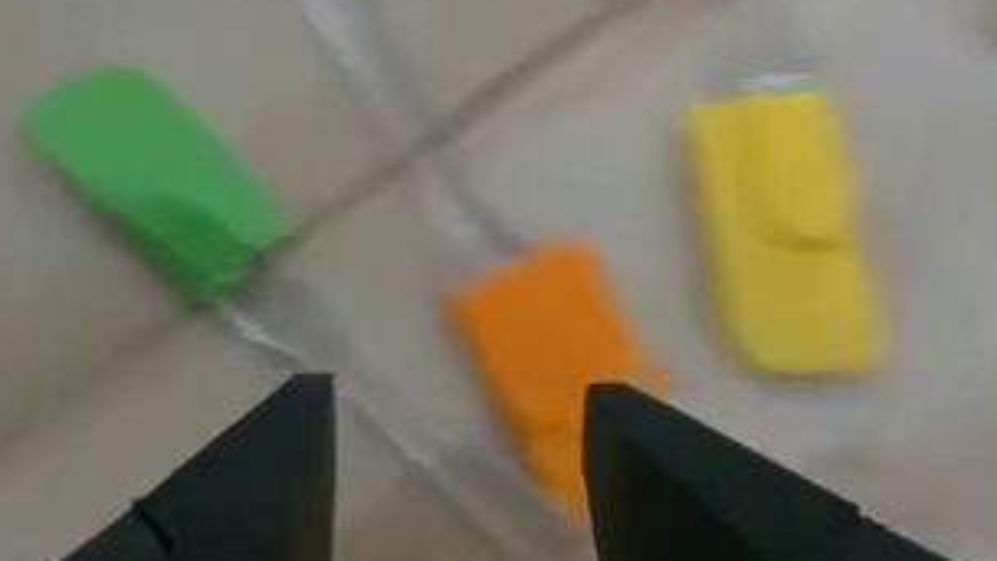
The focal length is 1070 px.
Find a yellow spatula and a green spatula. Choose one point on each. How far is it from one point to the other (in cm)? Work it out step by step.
Yellow spatula: pixel (785, 228), depth ≈ 24.9 cm
Green spatula: pixel (155, 182), depth ≈ 25.5 cm
Difference in the image plane ≈ 14.9 cm
Depth difference = 25.5 - 24.9 = 0.6 cm
Straight-line distance = √(difference in the image plane² + depth difference²) = √(14.9² + 0.6²) = 14.9 cm
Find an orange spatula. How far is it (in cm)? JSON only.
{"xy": [552, 365], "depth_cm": 24.2}
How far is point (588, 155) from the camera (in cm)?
25.9
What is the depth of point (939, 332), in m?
0.25
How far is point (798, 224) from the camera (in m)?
0.25
